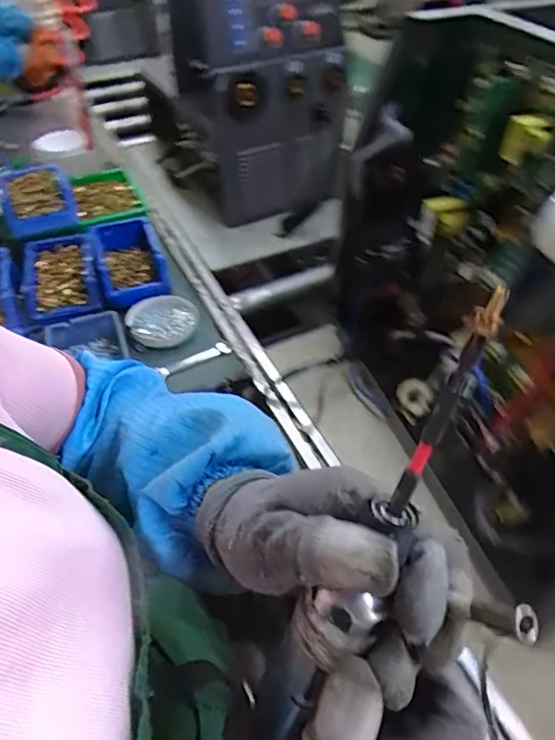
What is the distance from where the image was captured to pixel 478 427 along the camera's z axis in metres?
0.579

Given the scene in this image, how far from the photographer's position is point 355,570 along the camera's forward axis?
19.4cm

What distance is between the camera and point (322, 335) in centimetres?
82.2

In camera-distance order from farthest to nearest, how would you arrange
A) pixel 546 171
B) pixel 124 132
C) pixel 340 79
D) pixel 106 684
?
1. pixel 124 132
2. pixel 340 79
3. pixel 546 171
4. pixel 106 684

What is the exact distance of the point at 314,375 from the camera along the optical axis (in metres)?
0.737

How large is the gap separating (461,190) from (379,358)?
299 millimetres

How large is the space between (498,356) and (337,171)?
2.062 ft

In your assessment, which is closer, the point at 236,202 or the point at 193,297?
the point at 193,297

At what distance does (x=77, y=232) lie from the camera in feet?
2.759

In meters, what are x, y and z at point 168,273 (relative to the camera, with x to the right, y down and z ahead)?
(-0.178, -0.157, 0.839)

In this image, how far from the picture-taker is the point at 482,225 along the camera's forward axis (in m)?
0.529

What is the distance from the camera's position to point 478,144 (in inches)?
20.35

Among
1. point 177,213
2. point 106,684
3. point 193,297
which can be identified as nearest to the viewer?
point 106,684

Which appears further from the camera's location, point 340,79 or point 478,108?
point 340,79

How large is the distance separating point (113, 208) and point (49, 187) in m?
0.107

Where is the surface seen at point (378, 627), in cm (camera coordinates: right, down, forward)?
(4.3, 10.9, 21.7)

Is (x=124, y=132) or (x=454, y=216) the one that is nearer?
(x=454, y=216)

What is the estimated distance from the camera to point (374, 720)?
199mm

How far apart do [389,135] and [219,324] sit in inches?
15.17

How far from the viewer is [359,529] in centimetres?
20.5

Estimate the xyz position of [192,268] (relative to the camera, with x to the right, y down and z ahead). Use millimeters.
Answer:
(-155, -185, 933)

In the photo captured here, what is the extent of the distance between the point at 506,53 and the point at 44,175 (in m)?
0.717

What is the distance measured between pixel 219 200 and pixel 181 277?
28.8 cm
